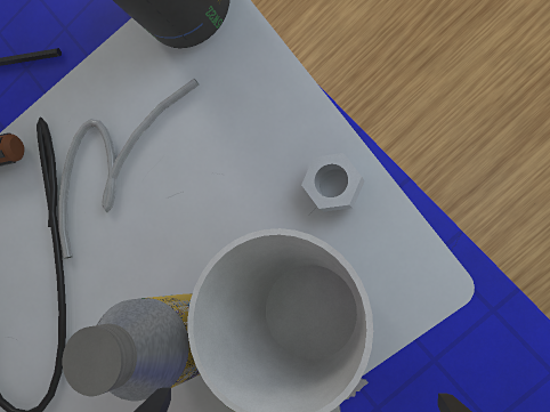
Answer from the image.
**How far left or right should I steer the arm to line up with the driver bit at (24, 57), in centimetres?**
Left: 20.6 cm

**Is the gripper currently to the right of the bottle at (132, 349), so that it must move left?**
Yes

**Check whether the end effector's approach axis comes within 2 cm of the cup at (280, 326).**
No

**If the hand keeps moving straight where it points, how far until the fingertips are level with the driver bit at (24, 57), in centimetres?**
27.2 cm

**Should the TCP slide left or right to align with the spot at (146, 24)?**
Left

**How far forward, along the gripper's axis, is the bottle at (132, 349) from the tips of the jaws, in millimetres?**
84 mm

